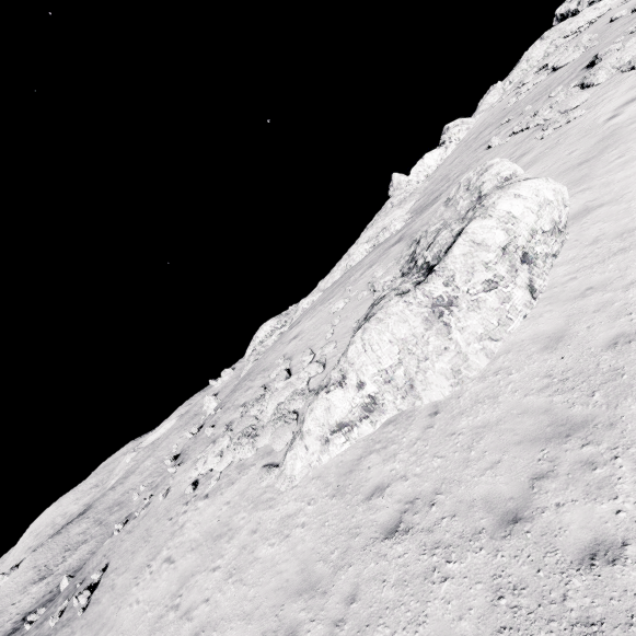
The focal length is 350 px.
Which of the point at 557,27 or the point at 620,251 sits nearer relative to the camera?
the point at 620,251

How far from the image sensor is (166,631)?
882cm

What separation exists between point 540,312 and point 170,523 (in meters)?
14.6

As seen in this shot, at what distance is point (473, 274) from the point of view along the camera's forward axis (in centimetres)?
915

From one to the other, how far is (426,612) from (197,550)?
26.5ft

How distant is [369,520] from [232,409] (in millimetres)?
12924

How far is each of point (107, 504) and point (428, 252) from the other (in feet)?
284

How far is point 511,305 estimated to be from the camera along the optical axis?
8.93 meters

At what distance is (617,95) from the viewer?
1553 centimetres

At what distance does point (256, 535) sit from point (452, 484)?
18.5 feet

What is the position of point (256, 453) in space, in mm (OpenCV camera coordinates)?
(-2216, 4955, 12815)

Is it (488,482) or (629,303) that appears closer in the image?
(488,482)

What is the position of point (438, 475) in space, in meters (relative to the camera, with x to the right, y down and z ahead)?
(2.43, 3.17, 7.00)

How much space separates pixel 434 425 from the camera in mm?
8180

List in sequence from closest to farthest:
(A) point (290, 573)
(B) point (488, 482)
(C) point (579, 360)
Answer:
(B) point (488, 482), (C) point (579, 360), (A) point (290, 573)

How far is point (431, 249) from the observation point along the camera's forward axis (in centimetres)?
1122

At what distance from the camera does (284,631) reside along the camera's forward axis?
6.53 m

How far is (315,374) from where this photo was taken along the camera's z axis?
14341mm

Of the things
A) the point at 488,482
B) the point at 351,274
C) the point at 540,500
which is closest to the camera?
the point at 540,500

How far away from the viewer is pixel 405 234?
2001 centimetres

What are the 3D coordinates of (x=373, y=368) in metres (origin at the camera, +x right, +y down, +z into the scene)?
(1.55, 1.39, 9.64)

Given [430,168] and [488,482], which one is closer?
[488,482]

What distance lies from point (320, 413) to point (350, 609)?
480 centimetres
